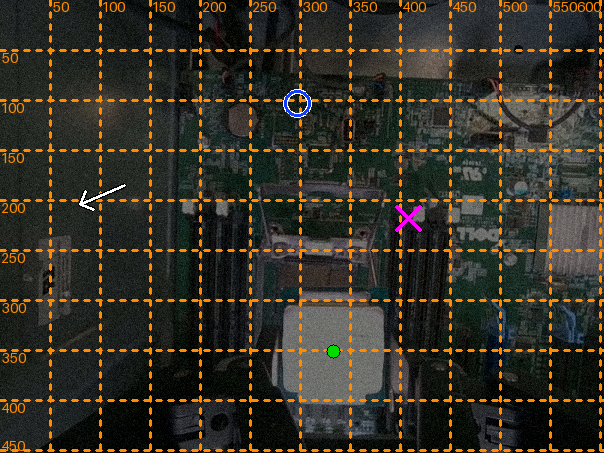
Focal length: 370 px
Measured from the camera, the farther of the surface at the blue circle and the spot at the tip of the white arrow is the surface at the blue circle.
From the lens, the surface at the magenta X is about 8.6 in away.
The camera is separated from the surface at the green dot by 5.6 in.
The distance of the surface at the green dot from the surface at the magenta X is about 4.2 in.
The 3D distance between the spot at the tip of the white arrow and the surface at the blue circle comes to 5.4 in.
